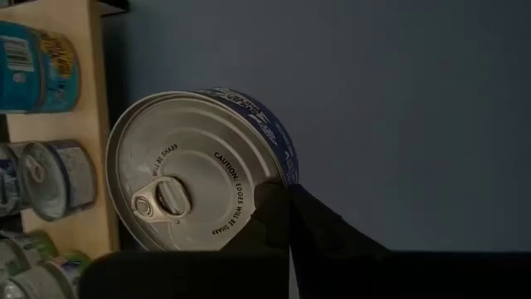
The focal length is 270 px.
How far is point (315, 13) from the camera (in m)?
0.203
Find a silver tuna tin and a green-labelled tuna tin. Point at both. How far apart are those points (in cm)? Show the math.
Silver tuna tin: pixel (200, 144), depth ≈ 10.9 cm
Green-labelled tuna tin: pixel (39, 67), depth ≈ 23.8 cm
Difference in the image plane ≈ 19.1 cm
Depth difference = 23.8 - 10.9 = 12.9 cm
Straight-line distance = √(difference in the image plane² + depth difference²) = √(19.1² + 12.9²) = 23.0 cm
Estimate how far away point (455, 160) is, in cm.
17.8
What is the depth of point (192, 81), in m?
0.264
